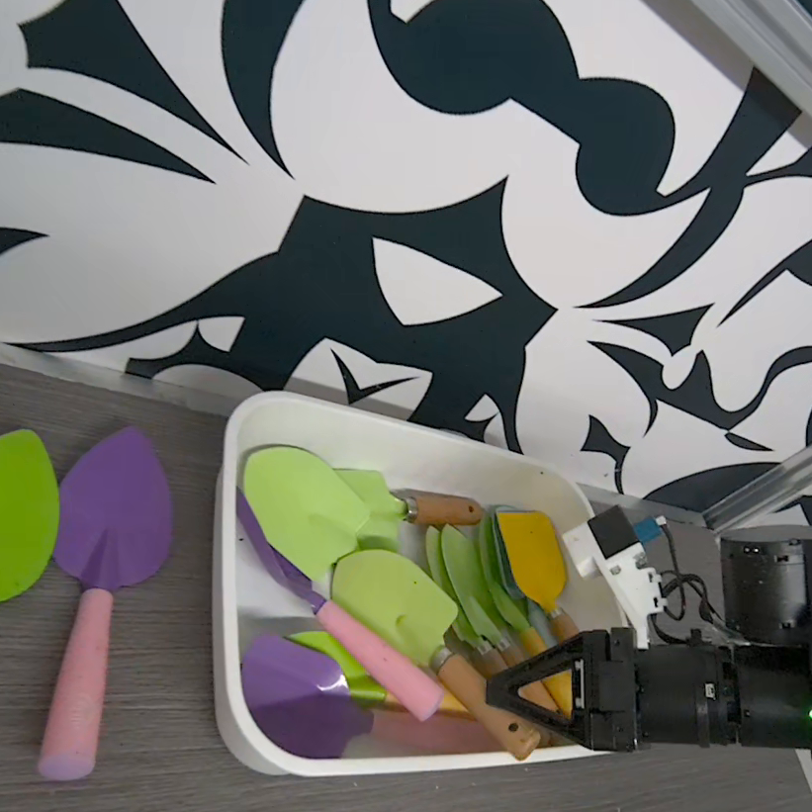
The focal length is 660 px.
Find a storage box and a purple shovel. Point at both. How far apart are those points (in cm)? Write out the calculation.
Storage box: at (432, 461), depth ≈ 57.8 cm
Purple shovel: at (116, 497), depth ≈ 43.6 cm
Offset across the image ≈ 20.6 cm
Depth offset = 57.8 - 43.6 = 14.2 cm
Straight-line distance = √(offset across the image² + depth offset²) = √(20.6² + 14.2²) = 25.0 cm
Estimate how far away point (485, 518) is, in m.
0.618
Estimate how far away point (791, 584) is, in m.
0.363
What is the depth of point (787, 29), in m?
0.378
